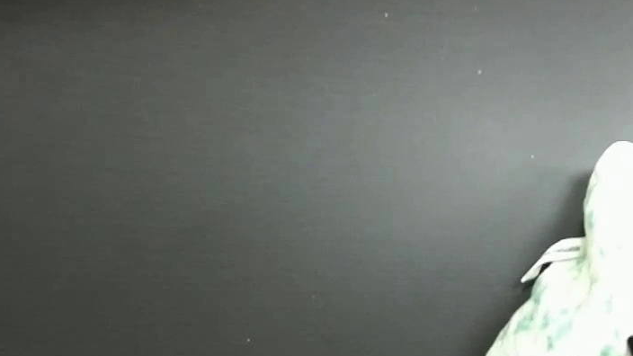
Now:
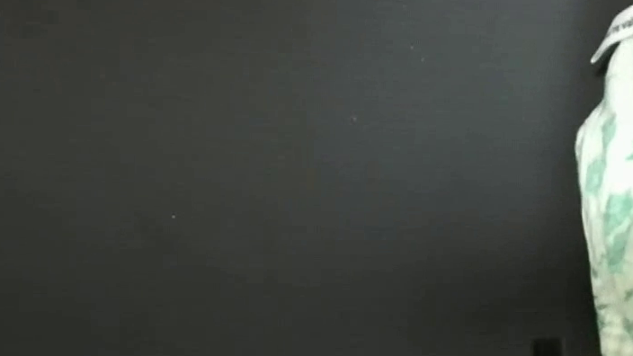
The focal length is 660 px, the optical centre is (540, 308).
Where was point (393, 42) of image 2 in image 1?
[300, 292]
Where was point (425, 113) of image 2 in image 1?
[312, 351]
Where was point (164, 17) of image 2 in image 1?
[109, 231]
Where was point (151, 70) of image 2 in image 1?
[81, 268]
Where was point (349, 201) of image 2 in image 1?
out of view
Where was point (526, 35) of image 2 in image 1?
[409, 310]
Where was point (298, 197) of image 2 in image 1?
out of view
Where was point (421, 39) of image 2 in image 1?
[324, 294]
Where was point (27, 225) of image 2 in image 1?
out of view
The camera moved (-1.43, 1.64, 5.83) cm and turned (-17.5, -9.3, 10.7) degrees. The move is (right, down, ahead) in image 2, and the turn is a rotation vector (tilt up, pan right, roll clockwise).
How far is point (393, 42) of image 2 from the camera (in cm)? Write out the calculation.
Match in image 1: (300, 292)
Lens distortion: small
With the camera's turn undone = (300, 292) rotated by (17.5, 9.3, -10.7) degrees = (390, 125)
Disparity in y = 125 - 42 = 83 px
Pixels from centre = 125 - 308 = -183 px
Depth = (focal length * move down - pixels from centre * move ahead) / disparity = (660 * 1.64 - (-183) * 5.83) / 83 = (1082.4 - (-1066.89)) / 83 = 2149.29 / 83 = 25.9 cm
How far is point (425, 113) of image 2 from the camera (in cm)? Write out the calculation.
Match in image 1: (312, 351)
Lens distortion: small
With the camera's turn undone = (312, 351) rotated by (17.5, 9.3, -10.7) degrees = (417, 181)
Disparity in y = 181 - 113 = 68 px
Pixels from centre = 181 - 308 = -127 px
Depth = (focal length * move down - pixels from centre * move ahead) / disparity = (660 * 1.64 - (-127) * 5.83) / 68 = (1082.4 - (-740.41)) / 68 = 1822.81 / 68 = 26.8 cm
